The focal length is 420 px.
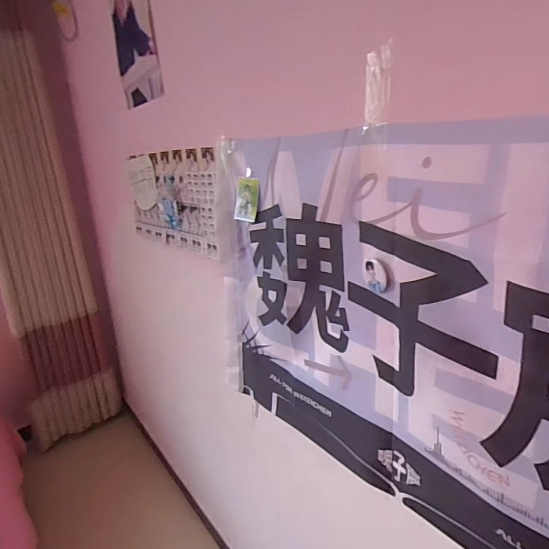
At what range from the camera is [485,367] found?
1.786 feet

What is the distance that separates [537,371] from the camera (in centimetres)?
49.1

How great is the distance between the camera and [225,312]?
1.086 metres

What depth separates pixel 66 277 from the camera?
6.894ft

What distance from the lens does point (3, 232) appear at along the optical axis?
5.925 ft

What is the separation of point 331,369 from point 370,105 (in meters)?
0.477

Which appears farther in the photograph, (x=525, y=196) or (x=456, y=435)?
(x=456, y=435)

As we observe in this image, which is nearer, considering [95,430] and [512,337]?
[512,337]

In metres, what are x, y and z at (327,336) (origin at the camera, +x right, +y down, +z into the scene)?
(0.100, 0.118, 0.797)

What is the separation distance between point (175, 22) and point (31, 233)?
128.6 centimetres

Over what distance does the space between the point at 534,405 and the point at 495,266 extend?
0.576ft

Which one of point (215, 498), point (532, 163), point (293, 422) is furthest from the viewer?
point (215, 498)

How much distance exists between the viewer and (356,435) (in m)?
0.796

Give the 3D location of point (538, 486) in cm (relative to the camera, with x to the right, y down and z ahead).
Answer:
(33.1, 26.5, 52.3)

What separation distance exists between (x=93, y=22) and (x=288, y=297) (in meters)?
1.663

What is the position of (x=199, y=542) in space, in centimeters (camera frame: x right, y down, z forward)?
(-31.1, 111.3, 173.5)

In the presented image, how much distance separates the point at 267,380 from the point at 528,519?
581 mm

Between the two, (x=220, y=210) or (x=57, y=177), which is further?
(x=57, y=177)

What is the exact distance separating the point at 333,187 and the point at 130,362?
1.966m

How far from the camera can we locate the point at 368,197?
0.637 m

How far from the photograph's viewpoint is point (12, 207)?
1.844 meters

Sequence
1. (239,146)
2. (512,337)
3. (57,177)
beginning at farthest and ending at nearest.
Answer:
(57,177), (239,146), (512,337)

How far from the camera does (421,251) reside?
57.8 centimetres
